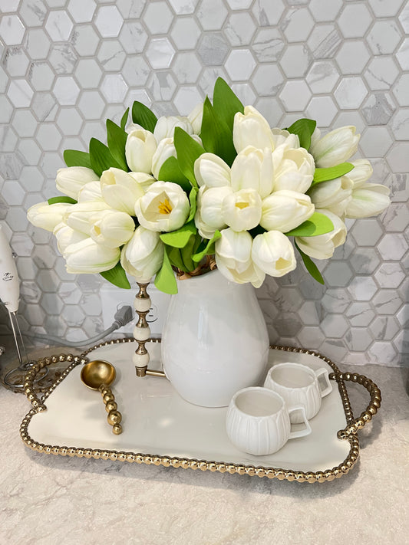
farther from viewpoint the white serving tray vs the white tulip bouquet: white serving tray
grip width for the white ceramic mug located at 261,421 (centimetres): 9.6
the gold spoon located at 101,384 distance from the white tulip bouquet located at 206,195 (centimetres): 34.5
the white ceramic pitcher width estimate (centimetres): 12.6
